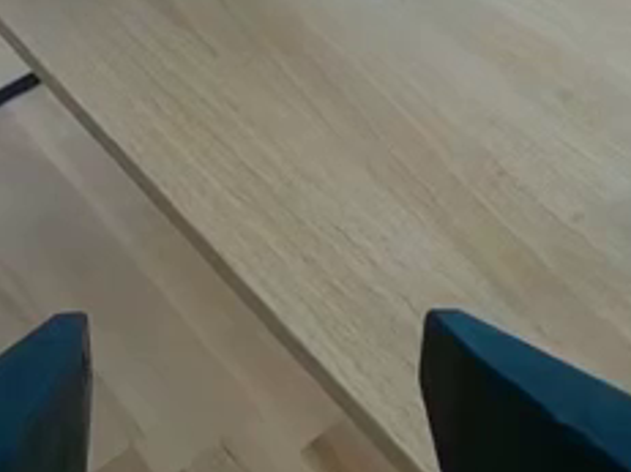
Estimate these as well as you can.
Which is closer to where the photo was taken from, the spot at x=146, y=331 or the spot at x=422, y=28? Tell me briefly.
The spot at x=422, y=28, it seems.
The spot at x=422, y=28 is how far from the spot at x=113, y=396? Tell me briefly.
approx 20.2 cm
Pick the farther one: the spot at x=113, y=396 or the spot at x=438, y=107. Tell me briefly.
The spot at x=113, y=396 is deeper.
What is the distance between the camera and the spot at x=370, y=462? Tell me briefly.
The spot at x=370, y=462 sits about 36.7 cm away.
